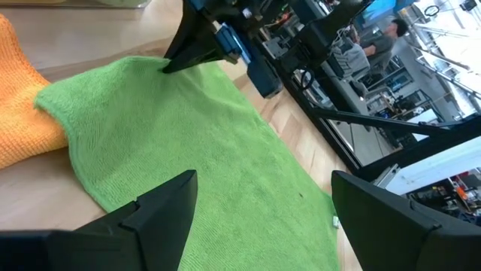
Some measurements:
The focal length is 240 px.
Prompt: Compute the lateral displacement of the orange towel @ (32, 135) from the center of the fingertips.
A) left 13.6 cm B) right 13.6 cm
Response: A)

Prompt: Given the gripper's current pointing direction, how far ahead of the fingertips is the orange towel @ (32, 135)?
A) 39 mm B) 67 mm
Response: A)

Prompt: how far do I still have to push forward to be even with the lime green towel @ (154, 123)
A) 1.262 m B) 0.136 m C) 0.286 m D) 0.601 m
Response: B)

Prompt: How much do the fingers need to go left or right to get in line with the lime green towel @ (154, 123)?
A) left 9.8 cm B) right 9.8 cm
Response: A)

